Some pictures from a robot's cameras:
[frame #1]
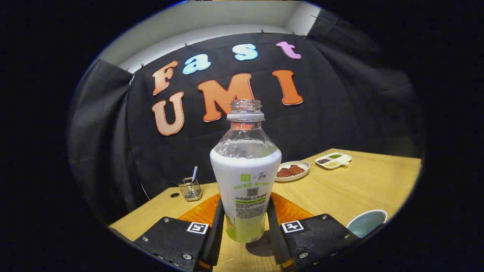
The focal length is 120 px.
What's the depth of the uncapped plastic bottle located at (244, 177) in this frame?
8 cm
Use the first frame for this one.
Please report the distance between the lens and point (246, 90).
68 cm
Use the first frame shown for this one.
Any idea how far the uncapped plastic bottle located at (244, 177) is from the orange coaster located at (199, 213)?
6 cm
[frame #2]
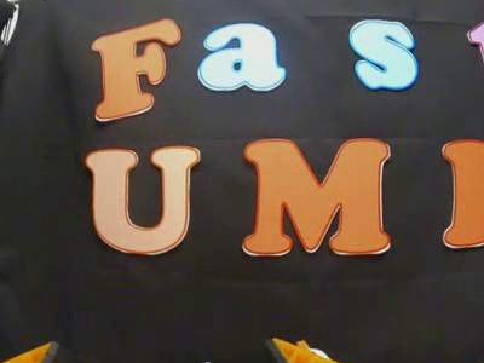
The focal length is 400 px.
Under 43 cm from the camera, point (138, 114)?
no
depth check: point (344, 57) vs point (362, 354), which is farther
point (344, 57)
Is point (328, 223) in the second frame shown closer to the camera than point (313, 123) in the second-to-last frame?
no
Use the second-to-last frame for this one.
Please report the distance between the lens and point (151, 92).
68 cm
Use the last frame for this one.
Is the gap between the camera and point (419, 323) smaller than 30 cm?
no
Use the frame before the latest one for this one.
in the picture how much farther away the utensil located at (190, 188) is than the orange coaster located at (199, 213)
34 cm
